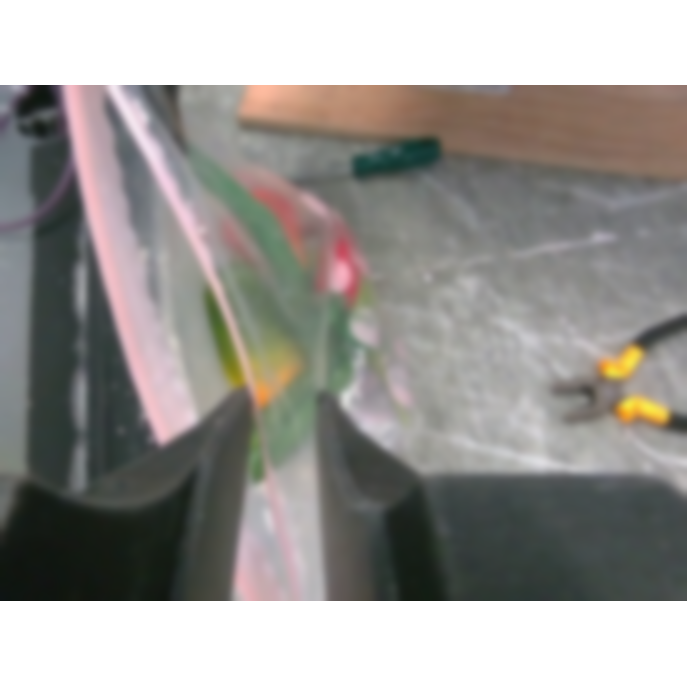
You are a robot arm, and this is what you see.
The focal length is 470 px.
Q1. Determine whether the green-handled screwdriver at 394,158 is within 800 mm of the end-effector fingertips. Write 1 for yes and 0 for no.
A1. 1

